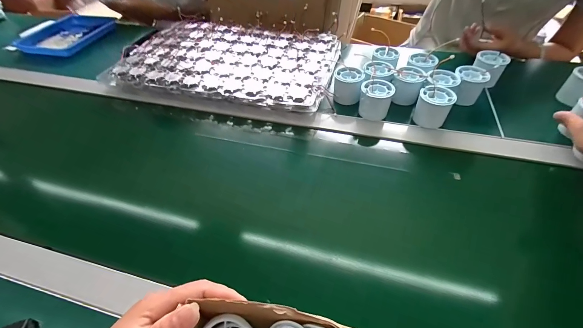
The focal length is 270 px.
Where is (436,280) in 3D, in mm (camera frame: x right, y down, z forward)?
(338, 271, 625)

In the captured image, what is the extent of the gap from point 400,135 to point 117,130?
1.216m

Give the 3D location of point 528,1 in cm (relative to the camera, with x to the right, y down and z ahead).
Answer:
(50.8, -34.8, 57.5)

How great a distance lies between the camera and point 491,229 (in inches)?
22.94

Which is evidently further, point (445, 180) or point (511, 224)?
point (445, 180)

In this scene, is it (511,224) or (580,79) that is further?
(511,224)

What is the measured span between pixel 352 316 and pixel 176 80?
0.670 m

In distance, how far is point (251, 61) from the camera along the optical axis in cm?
55.5

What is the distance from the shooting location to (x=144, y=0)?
0.861 m

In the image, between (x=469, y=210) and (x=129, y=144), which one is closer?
(x=469, y=210)

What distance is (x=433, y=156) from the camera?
0.669m

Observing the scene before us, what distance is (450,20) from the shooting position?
2.291 ft

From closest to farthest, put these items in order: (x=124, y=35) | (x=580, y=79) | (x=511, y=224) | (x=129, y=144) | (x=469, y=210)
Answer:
(x=580, y=79) < (x=511, y=224) < (x=469, y=210) < (x=124, y=35) < (x=129, y=144)

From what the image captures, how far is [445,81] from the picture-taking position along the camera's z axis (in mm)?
481

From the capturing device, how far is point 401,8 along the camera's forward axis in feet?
7.784

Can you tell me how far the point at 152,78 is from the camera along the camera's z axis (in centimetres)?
53.0

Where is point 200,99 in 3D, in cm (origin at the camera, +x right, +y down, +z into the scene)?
(-17.6, -12.5, 52.1)

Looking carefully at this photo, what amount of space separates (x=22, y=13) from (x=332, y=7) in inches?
59.24

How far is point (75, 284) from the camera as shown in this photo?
0.532m

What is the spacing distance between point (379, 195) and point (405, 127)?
26.8cm

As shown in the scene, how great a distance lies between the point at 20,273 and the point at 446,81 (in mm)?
784

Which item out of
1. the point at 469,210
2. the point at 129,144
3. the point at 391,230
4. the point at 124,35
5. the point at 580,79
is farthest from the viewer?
the point at 129,144

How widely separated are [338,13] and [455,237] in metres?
0.628
